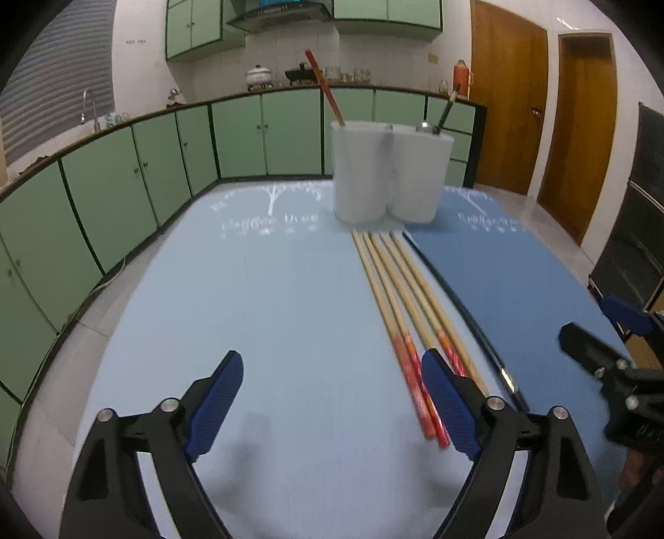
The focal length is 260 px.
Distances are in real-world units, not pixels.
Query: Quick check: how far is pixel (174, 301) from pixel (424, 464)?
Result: 24.6 cm.
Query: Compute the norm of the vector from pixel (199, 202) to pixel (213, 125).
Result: 187.3 cm.
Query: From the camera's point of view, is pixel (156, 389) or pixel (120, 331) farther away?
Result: Pixel (120, 331).
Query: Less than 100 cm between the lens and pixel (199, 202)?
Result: Yes.
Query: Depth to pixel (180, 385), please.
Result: 14.9 cm.
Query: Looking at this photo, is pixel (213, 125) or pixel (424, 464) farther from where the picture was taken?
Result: Pixel (213, 125).
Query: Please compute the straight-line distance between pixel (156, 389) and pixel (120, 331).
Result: 8.8 cm.
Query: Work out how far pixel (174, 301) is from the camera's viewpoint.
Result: 21.3 cm.
